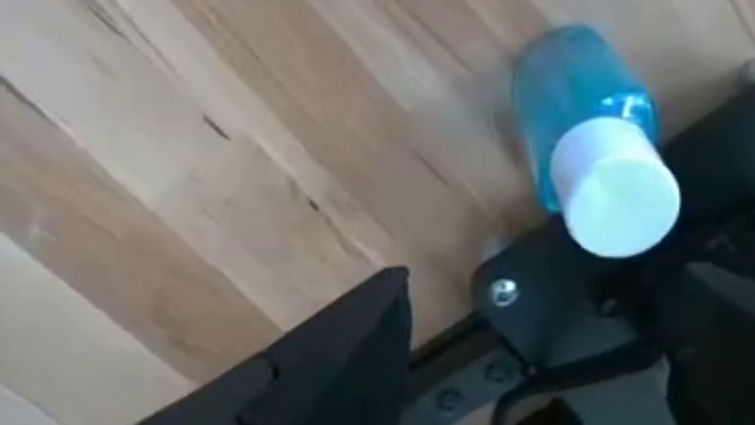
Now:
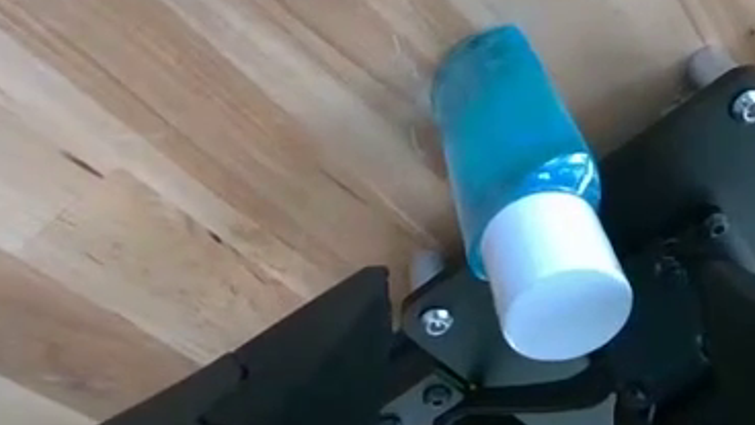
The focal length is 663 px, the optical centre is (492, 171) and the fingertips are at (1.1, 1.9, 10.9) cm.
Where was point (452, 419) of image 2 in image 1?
[510, 406]
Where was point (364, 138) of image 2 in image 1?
[450, 122]
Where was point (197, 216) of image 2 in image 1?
[302, 184]
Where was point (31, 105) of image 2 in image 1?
[185, 72]
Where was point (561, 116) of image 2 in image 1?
[623, 75]
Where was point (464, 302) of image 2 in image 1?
[530, 275]
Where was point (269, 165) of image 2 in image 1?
[368, 142]
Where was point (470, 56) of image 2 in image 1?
[547, 44]
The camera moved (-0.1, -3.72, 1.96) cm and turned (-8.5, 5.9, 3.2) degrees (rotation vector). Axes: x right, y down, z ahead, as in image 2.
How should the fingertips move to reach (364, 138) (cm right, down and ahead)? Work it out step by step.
In image 1: (450, 122)
Lens distortion: small
Corrected for the turn = (450, 122) rotated by (8.5, -5.9, -3.2) degrees = (373, 24)
Parallax in y = 24 − 138 = -114 px
Pixels from centre = 24 − 171 = -147 px
Depth = (focal length × move down − pixels from centre × move ahead) ÷ parallax = (663 × (-3.72) − (-147) × 1.96) ÷ (-114) = (-2466.36 − (-288.12)) ÷ (-114) = -2178.24 ÷ (-114) = 19.1 cm
Right of the camera = (x − centre x) × depth ÷ focal length = (364 − 492) × 19.1 ÷ 663 = -3.7 cm
Down from the camera = (y − centre y) × depth ÷ focal length = (138 − 171) × 19.1 ÷ 663 = -1.0 cm
From the fingertips = (right, down, depth) − fingertips = (-3.7, -1.0, 19.1) − (1.1, 1.9, 10.9) = (-4.8, -2.9, 8.2) cm
Is that point where the fingertips would close? no
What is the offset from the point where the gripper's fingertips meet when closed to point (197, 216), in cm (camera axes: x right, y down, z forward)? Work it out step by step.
In image 1: (302, 184)
Lens distortion: small
Corrected for the turn = (302, 184) rotated by (8.5, -5.9, -3.2) degrees = (222, 97)
Parallax in y = 97 − 216 = -119 px
Pixels from centre = 97 − 171 = -74 px
Depth = (focal length × move down − pixels from centre × move ahead) ÷ parallax = (663 × (-3.72) − (-74) × 1.96) ÷ (-119) = (-2466.36 − (-145.04)) ÷ (-119) = -2321.32 ÷ (-119) = 19.5 cm
Right of the camera = (x − centre x) × depth ÷ focal length = (197 − 492) × 19.5 ÷ 663 = -8.7 cm
Down from the camera = (y − centre y) × depth ÷ focal length = (216 − 171) × 19.5 ÷ 663 = 1.3 cm
From the fingertips = (right, down, depth) − fingertips = (-8.7, 1.3, 19.5) − (1.1, 1.9, 10.9) = (-9.8, -0.6, 8.6) cm
Is that point where the fingertips would close? no
